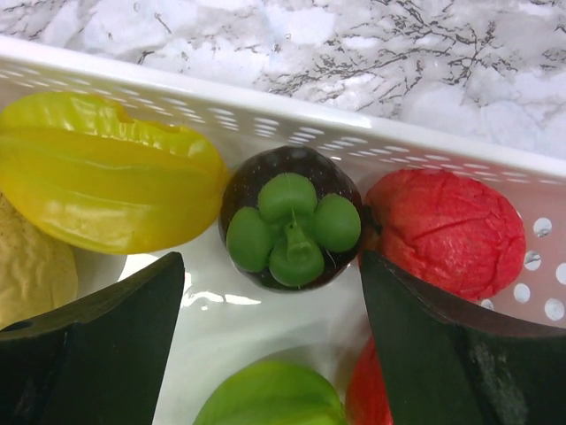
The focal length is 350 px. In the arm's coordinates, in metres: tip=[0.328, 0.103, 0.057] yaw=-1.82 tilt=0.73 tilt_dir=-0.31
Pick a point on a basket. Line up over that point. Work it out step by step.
Basket: pixel (234, 323)
Spot straight below the gripper: (271, 260)
Offset right in the picture ≈ -0.021 m
Offset up in the picture ≈ -0.047 m
Picture right, in the arm's axes = (cos(yaw), sin(yaw)) = (cos(-1.82), sin(-1.82)) = (-0.247, -0.969)
Picture up, in the arm's axes = (-sin(yaw), cos(yaw)) = (0.969, -0.247)
Move = offset right × picture right + offset up × picture up = -0.021 × (-0.247, -0.969) + (-0.047) × (0.969, -0.247) = (-0.040, 0.032) m
New position = tip + move = (0.328, 0.103) + (-0.040, 0.032) = (0.288, 0.135) m
Length of the move = √((-0.040)² + 0.032²) = 0.051 m
Lined up before moving (within 0.02 m)? 0.051 ≥ 0.02, so no
